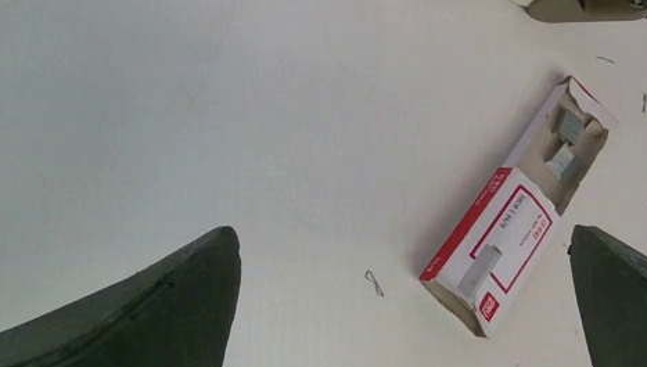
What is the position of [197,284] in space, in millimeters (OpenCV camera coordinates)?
(-24, 20, 124)

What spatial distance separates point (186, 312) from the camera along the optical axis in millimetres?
117

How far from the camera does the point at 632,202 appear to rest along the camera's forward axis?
300mm

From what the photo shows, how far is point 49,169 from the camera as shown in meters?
0.219

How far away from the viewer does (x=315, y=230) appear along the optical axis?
244mm

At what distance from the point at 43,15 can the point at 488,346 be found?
21.9cm

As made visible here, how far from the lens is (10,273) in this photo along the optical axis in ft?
0.688

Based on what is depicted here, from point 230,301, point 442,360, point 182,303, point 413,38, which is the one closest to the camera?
point 182,303

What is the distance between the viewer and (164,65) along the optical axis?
0.237 m

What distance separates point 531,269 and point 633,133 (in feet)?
0.376

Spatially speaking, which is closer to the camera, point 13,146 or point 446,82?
point 13,146

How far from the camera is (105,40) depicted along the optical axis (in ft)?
0.760

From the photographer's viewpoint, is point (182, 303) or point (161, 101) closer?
point (182, 303)

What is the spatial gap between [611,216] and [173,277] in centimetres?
25.2

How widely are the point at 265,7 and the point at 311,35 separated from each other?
0.022 m

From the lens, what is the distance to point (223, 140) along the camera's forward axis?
23.9 cm

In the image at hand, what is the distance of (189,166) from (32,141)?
0.168 feet

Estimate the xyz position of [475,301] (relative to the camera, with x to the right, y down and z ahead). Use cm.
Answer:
(6.3, 4.9, 24.3)

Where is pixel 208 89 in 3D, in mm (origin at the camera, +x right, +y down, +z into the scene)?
(-43, -37, 240)

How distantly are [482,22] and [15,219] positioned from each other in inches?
8.46

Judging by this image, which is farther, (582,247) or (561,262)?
(561,262)

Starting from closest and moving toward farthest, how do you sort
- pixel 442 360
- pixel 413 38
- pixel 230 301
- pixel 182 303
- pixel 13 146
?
pixel 182 303 → pixel 230 301 → pixel 13 146 → pixel 442 360 → pixel 413 38

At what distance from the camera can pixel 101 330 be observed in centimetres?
9.0
